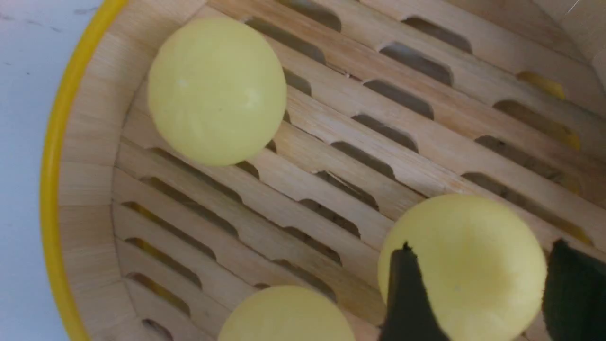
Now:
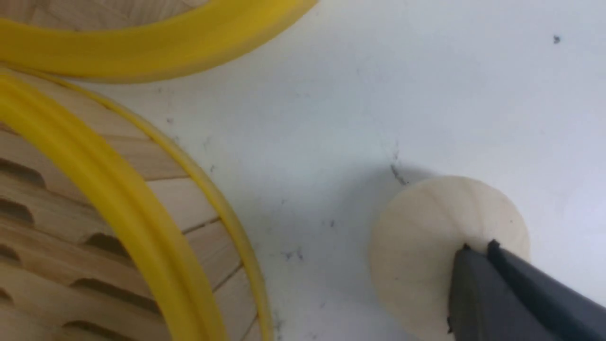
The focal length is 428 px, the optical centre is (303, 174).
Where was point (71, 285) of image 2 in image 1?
[476, 139]
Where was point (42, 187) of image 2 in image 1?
[469, 52]
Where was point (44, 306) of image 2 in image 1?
[447, 154]
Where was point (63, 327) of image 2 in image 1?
[460, 174]
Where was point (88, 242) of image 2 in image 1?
[497, 105]
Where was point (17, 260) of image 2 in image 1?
[430, 113]
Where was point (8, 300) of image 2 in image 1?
[412, 145]
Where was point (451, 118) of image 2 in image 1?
out of view
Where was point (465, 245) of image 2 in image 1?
out of view
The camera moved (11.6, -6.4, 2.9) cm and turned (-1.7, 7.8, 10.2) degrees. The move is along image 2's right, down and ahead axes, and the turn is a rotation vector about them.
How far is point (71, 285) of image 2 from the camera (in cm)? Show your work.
In image 1: (476, 139)
Lens distortion: small
Without the rotation = (476, 139) rotated by (1.7, -7.8, -10.2) degrees = (403, 104)
Shift in x = 403 − 71 = 332 px
Pixels from centre = 403 − 303 = 100 px
Depth = (focal length × move right − pixels from centre × move ahead) / shift = (428 × 11.6 − 100 × 2.9) / 332 = (4964.8 − 290) / 332 = 4674.8 / 332 = 14.1 cm
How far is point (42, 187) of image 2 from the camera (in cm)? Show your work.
In image 1: (469, 52)
Lens distortion: small
Without the rotation = (469, 52) rotated by (1.7, -7.8, -10.2) degrees = (382, 21)
Shift in x = 382 − 42 = 340 px
Pixels from centre = 382 − 303 = 79 px
Depth = (focal length × move right − pixels from centre × move ahead) / shift = (428 × 11.6 − 79 × 2.9) / 340 = (4964.8 − 229.1) / 340 = 4735.7 / 340 = 13.9 cm
